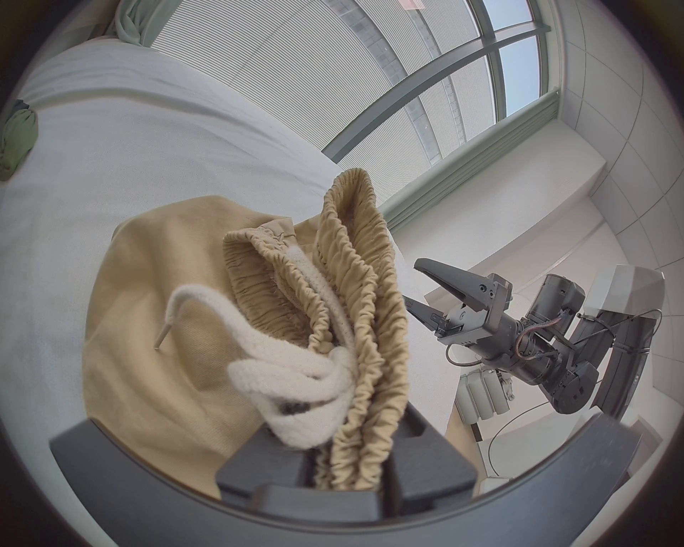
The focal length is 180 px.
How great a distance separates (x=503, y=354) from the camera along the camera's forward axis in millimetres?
153

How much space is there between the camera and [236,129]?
14.46 inches

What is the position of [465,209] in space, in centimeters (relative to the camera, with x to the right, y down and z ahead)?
(119.9, -63.1, 153.9)

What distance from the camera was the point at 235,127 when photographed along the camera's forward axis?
366 mm

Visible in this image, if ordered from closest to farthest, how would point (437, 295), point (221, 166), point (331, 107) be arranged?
point (221, 166) < point (331, 107) < point (437, 295)

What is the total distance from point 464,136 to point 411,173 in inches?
25.12

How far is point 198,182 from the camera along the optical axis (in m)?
0.209

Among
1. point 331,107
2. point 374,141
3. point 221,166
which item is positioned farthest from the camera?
point 374,141

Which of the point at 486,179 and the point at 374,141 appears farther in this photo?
the point at 486,179

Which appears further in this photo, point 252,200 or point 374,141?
point 374,141

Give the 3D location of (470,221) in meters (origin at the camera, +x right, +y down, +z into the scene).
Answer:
(1.224, -0.500, 1.514)

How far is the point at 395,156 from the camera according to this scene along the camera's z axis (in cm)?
129.0

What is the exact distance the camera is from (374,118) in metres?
0.966

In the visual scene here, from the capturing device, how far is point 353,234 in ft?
0.414

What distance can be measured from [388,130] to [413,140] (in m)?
0.251

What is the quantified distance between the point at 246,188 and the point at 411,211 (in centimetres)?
170.0

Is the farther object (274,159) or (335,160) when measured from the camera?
(335,160)

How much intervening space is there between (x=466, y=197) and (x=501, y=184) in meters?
0.409

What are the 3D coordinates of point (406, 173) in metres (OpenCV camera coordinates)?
(0.567, -0.889, 1.457)

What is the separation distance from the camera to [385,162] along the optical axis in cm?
131.8

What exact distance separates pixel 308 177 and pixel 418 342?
0.611 meters

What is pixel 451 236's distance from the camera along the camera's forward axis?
5.291ft

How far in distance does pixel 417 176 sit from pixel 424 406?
173.6 centimetres
